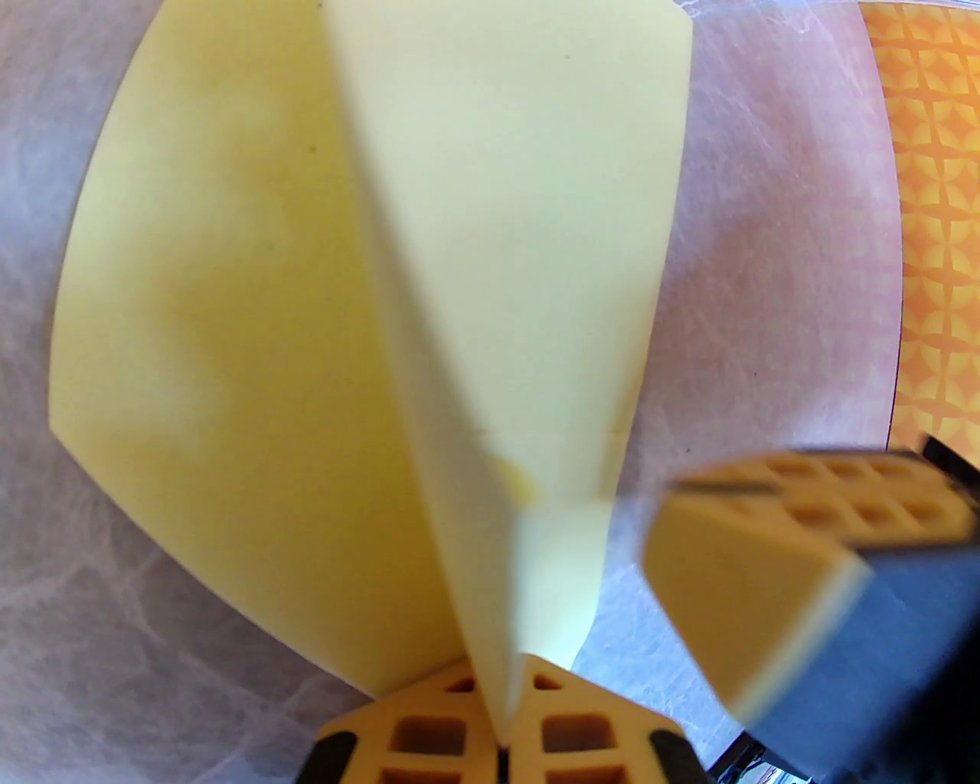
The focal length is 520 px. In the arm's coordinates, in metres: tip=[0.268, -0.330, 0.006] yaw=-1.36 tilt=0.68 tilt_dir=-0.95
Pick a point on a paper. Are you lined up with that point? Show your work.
Paper: at (230, 345)
Going straight down, the gripper lands at: (461, 649)
Offset right in the picture ~ -0.035 m
Offset up in the picture ~ 0.060 m
Picture right, in the arm's axes = (cos(yaw), sin(yaw)) = (cos(-1.36), sin(-1.36)) = (0.209, -0.978)
Picture up, in the arm's axes = (-sin(yaw), cos(yaw)) = (0.978, 0.209)
Move = offset right * picture right + offset up * picture up = -0.035 * (0.209, -0.978) + 0.060 * (0.978, 0.209) = (0.051, 0.047) m
New position = tip + move = (0.268, -0.330) + (0.051, 0.047) = (0.319, -0.283) m
Length of the move = sqrt(0.051**2 + 0.047**2) = 0.069 m
Lined up (within 0.02 m)? 0.069 >= 0.02, so no
